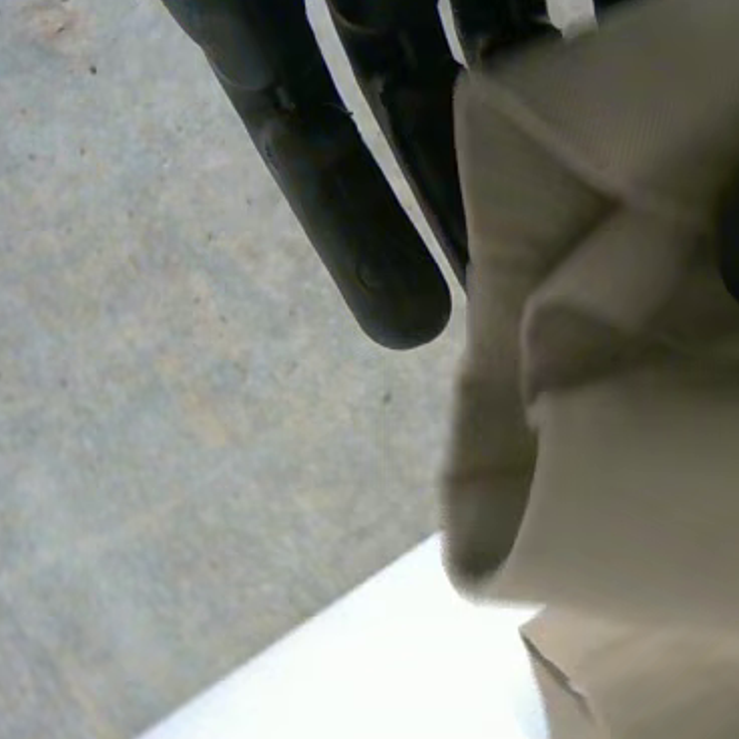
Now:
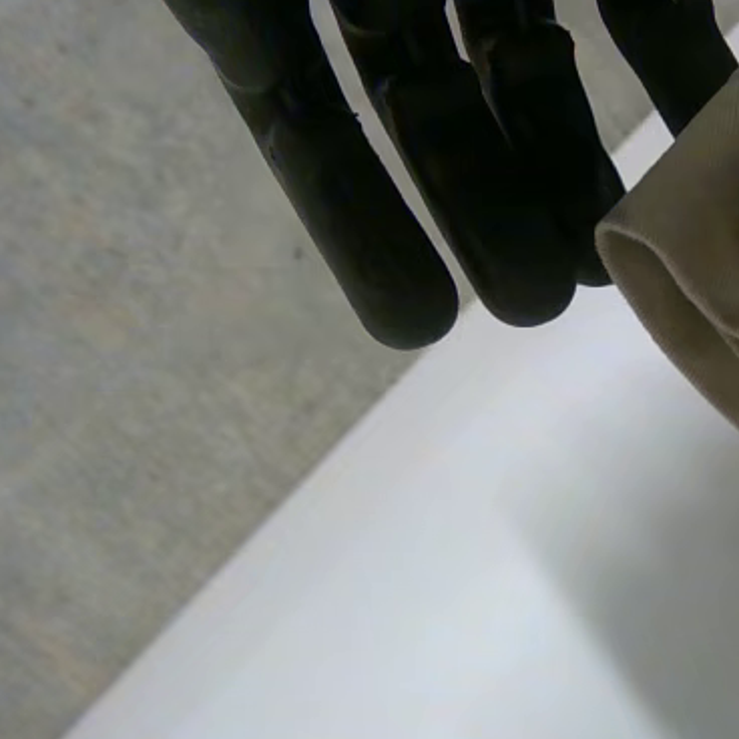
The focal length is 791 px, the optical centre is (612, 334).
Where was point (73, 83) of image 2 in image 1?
[248, 227]
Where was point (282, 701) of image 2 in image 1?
out of view
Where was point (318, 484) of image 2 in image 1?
[348, 609]
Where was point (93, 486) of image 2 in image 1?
[162, 562]
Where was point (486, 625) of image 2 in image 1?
out of view
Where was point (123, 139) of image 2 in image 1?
[273, 277]
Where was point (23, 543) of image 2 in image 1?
[91, 598]
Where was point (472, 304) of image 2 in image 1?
hidden
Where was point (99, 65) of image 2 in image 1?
[272, 216]
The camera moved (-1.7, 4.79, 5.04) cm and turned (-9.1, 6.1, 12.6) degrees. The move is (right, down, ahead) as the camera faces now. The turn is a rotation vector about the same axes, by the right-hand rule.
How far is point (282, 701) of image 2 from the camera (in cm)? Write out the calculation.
In image 1: out of view, so can't triangulate
Depth by eye ≈ 28.9 cm
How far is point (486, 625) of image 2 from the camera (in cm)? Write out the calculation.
In image 1: out of view, so can't triangulate
Depth by eye ≈ 23.0 cm
